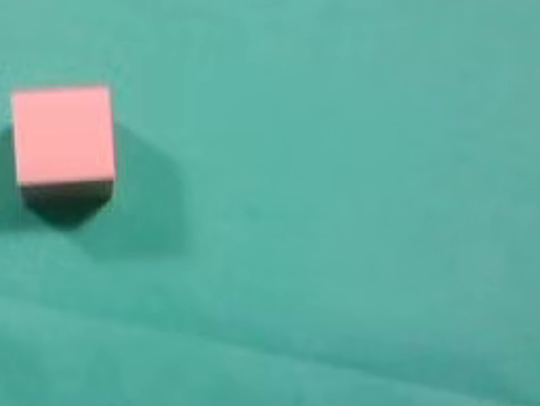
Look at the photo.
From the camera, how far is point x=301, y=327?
Approx. 34.8 cm.
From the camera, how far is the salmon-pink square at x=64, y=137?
Approx. 31.9 cm.
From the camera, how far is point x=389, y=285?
Approx. 35.6 cm.
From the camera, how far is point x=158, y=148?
Approx. 35.3 cm.
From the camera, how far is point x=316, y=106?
Approx. 36.5 cm.
